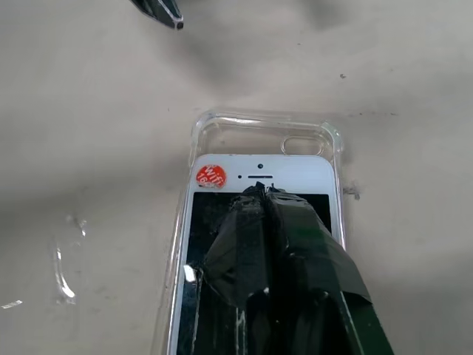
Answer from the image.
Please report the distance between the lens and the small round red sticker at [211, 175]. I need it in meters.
Roughly 0.111 meters.
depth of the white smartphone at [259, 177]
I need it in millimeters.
Roughly 110 millimeters.
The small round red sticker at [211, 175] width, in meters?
Roughly 0.012 meters.
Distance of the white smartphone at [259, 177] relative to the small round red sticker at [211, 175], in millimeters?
Roughly 18 millimeters.
